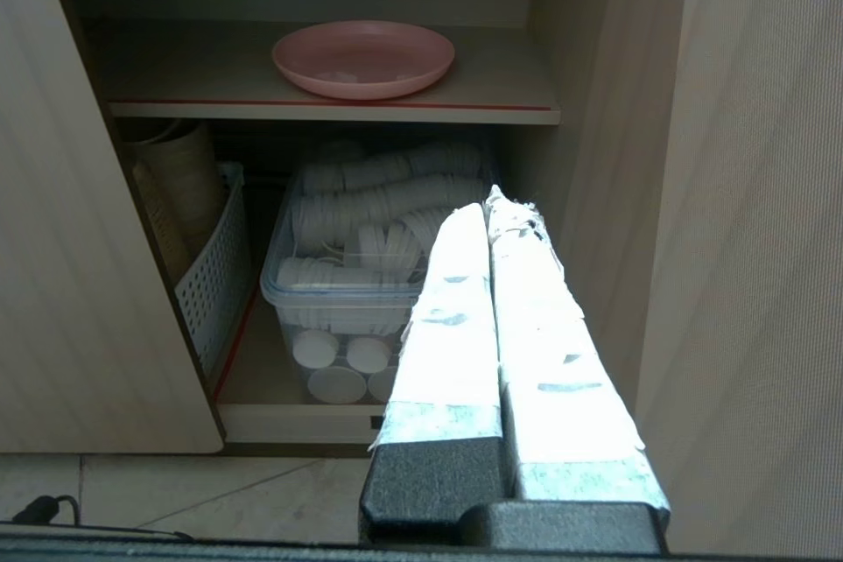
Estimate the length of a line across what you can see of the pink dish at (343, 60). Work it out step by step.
Real span ≈ 19.2 cm
Edges: (274, 60), (453, 60)
Span in pixels = 453 - 274 = 179 px
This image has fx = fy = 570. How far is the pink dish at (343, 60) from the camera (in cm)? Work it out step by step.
Depth = focal length * real span / span in pixels = 570 * 19.2 / 179 = 61.1 cm
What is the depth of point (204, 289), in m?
0.745
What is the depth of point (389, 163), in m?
0.877
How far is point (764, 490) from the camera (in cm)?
27.4
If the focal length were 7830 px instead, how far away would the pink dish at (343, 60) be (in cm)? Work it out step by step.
Depth = focal length * real span / span in pixels = 7830 * 19.2 / 179 = 839.9 cm
